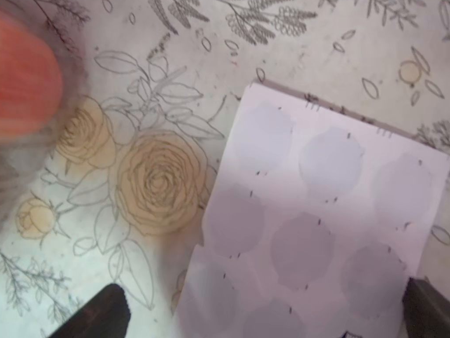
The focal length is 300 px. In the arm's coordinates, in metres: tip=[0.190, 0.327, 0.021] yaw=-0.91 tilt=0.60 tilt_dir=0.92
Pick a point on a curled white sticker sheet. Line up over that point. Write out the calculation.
Curled white sticker sheet: pixel (320, 214)
Going straight down, the gripper lands at: (271, 288)
Gap right in the picture ≈ 0.018 m
Gap up in the picture ≈ 0.025 m
Picture right, in the arm's axes = (cos(yaw), sin(yaw)) = (cos(-0.91), sin(-0.91)) = (0.614, -0.790)
Picture up, in the arm's axes = (-sin(yaw), cos(yaw)) = (0.790, 0.614)
Move = gap right * picture right + gap up * picture up = 0.018 * (0.614, -0.790) + 0.025 * (0.790, 0.614) = (0.031, 0.001) m
New position = tip + move = (0.190, 0.327) + (0.031, 0.001) = (0.221, 0.328) m
Length of the move = sqrt(0.031^2 + 0.001^2) = 0.031 m
Lined up already (within 0.02 m)? 0.031 >= 0.02, so no
